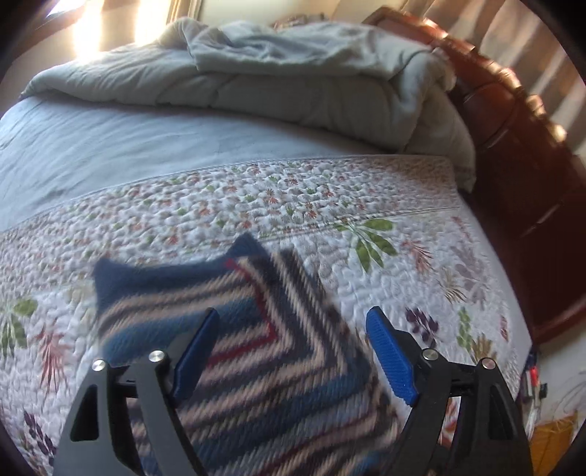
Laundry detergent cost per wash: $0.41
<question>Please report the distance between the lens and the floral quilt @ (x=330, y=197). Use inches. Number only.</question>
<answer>14.5</answer>
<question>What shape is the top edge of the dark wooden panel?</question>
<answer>Gently curved</answer>
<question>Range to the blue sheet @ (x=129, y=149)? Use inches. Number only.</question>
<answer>12.8</answer>
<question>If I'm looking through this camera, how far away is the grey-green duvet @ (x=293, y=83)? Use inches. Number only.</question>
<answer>15.5</answer>
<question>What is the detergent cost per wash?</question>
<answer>The detergent costs $0.41 per wash.</answer>
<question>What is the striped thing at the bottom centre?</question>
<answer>A crumpled navy striped cloth</answer>
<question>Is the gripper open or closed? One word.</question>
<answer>Open</answer>
